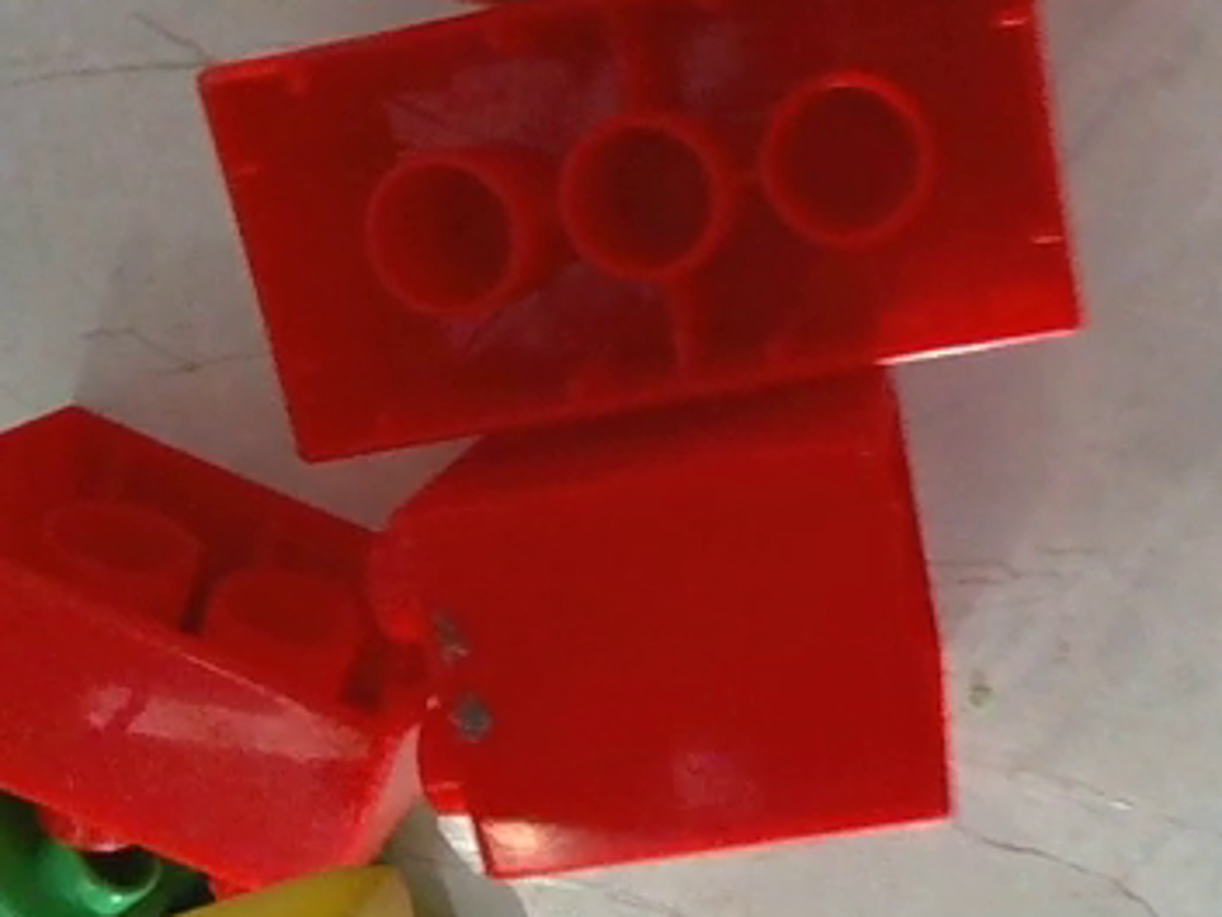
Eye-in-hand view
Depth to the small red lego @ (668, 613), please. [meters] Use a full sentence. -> The depth of the small red lego @ (668, 613) is 0.102 m.
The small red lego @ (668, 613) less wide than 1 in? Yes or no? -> no
